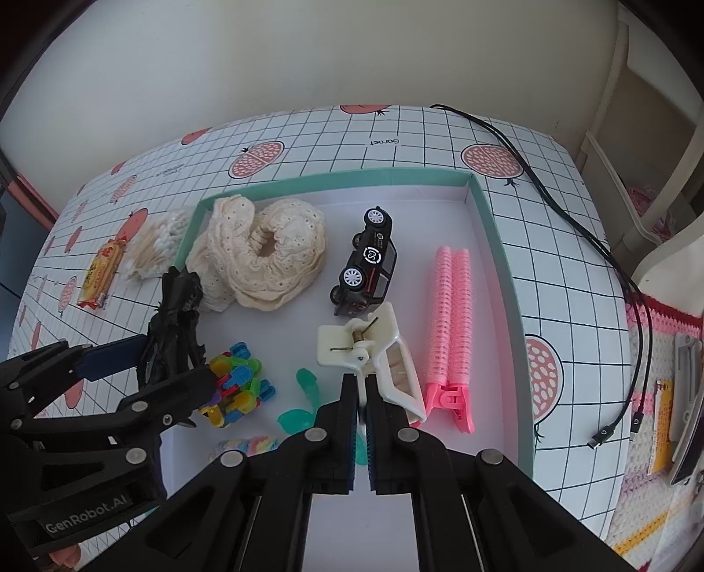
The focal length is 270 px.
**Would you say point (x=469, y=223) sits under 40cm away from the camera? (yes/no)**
yes

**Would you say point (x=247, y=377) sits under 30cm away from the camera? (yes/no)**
yes

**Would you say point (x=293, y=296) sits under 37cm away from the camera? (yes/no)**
yes

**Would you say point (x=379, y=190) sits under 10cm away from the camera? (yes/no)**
no

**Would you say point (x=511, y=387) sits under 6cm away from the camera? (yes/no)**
no

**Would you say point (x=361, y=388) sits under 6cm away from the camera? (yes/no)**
no

